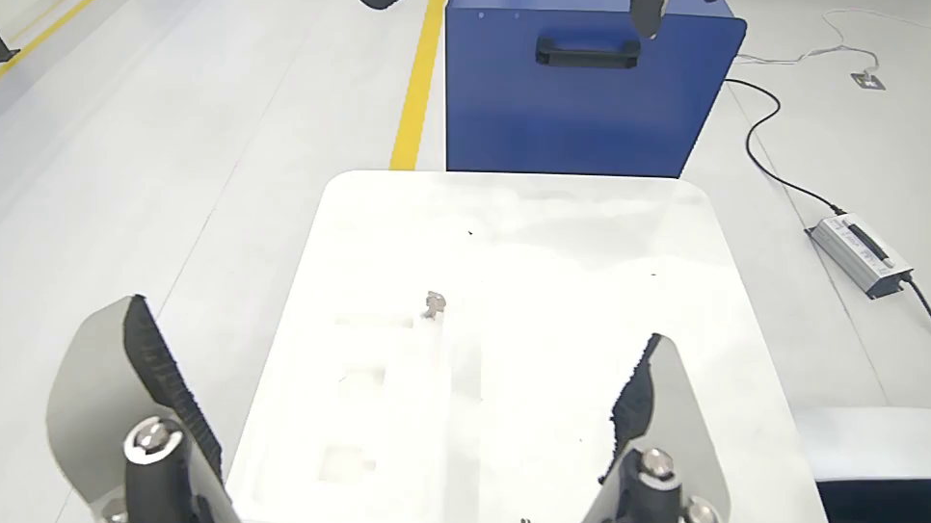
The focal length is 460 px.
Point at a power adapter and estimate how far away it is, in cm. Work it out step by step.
Position in the image: (852, 243)
Endpoints: (826, 218), (899, 290)
Size in the image = sqrt((899 - 826)^2 + (290 - 218)^2) = 103 px
Real size: about 28.3 cm
Depth = focal length * real size / size in the image = 460 * 28.3 / 103 = 126.4 cm
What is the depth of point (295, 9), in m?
2.605
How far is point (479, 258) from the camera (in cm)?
64.2
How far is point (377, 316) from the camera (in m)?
0.555
